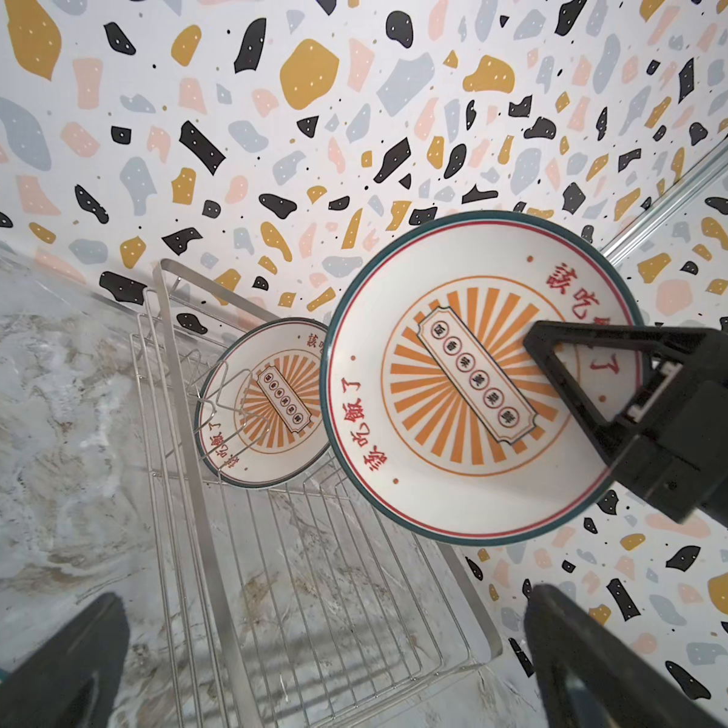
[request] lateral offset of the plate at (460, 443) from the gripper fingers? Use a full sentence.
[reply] Relative to the jaws, the side-to-side position of the plate at (460, 443) is 78 mm to the right.
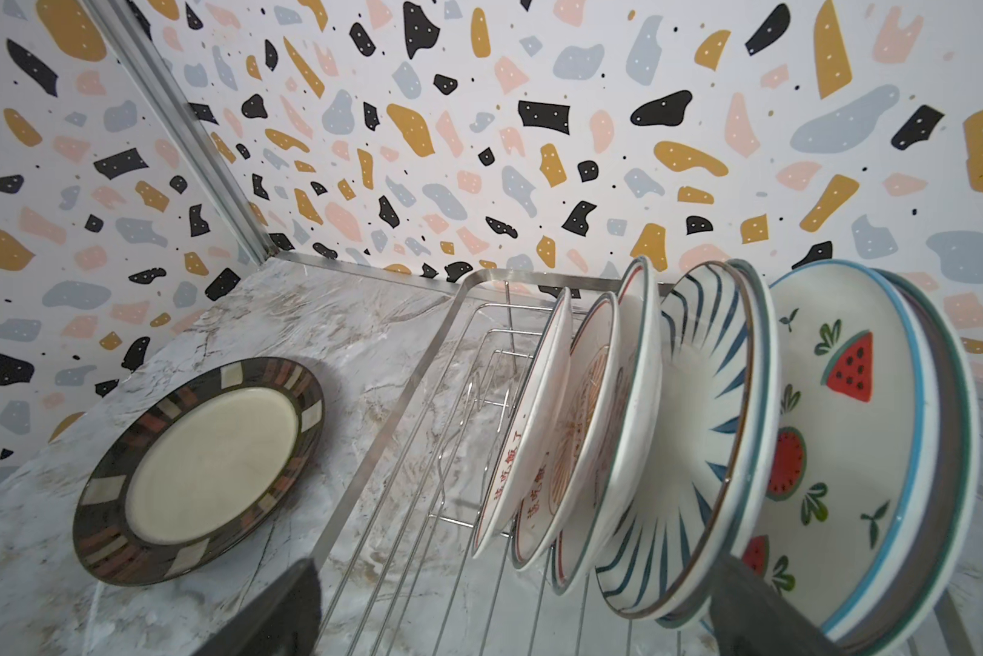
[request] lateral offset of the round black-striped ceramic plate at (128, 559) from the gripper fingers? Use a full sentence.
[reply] Relative to the jaws, the side-to-side position of the round black-striped ceramic plate at (128, 559) is 324 mm to the left.
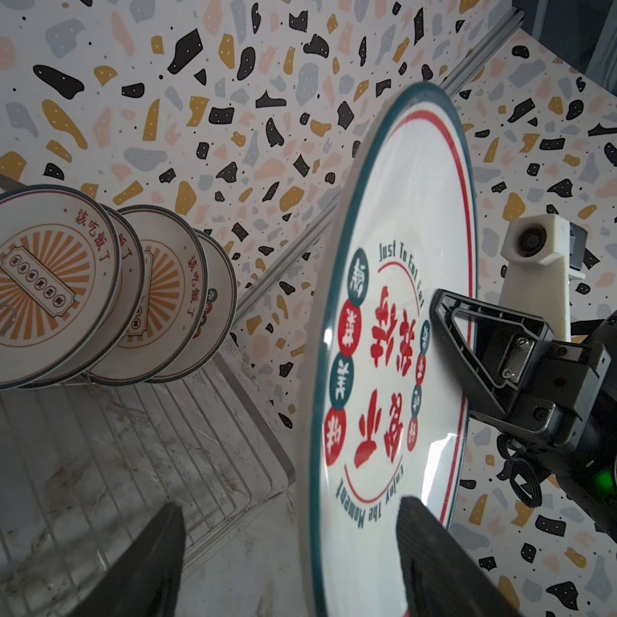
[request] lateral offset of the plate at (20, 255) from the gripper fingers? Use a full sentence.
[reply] Relative to the jaws, the side-to-side position of the plate at (20, 255) is 234 mm to the left.
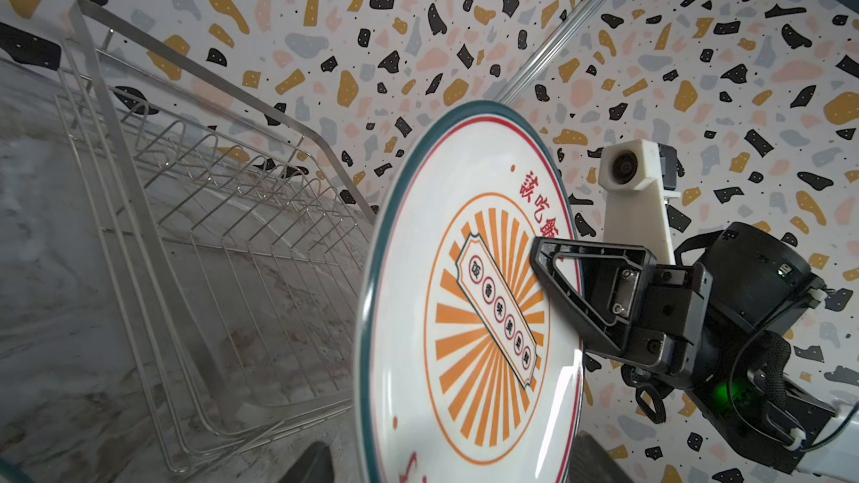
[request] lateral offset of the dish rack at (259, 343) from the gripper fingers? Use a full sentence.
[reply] Relative to the jaws, the side-to-side position of the dish rack at (259, 343) is 189 mm to the left.
